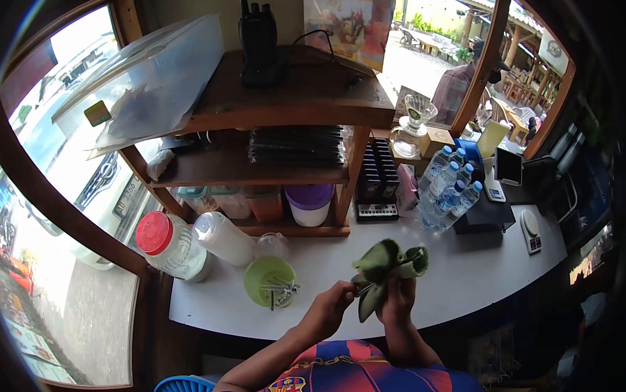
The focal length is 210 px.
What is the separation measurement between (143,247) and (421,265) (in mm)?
549

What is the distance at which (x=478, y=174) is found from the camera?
62.4 cm

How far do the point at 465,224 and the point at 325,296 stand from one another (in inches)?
25.93

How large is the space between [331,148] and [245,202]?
330mm

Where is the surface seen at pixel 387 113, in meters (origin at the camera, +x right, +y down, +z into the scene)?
(0.112, -0.121, 0.285)

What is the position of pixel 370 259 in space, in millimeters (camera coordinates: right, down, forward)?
(73, 81, 256)

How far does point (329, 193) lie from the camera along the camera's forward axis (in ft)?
1.713

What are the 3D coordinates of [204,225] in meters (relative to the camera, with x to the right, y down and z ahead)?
(-0.267, 0.074, 0.472)

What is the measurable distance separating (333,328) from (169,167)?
53.3cm

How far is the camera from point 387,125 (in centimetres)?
29.9

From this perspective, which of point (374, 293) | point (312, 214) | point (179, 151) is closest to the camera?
point (374, 293)

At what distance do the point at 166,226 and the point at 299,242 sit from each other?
38.9 cm

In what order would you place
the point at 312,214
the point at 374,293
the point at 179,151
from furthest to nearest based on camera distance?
the point at 312,214 → the point at 179,151 → the point at 374,293

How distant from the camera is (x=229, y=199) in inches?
24.63

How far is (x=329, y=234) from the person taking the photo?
0.645 meters

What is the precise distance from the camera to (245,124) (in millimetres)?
277

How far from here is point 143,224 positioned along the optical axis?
0.393m

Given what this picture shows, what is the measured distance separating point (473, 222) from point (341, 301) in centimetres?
59.0

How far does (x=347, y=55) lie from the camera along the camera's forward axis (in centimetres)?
36.4

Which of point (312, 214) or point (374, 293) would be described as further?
point (312, 214)

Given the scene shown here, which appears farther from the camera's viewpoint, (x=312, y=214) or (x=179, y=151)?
(x=312, y=214)

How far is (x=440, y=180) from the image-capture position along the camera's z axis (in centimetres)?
58.4
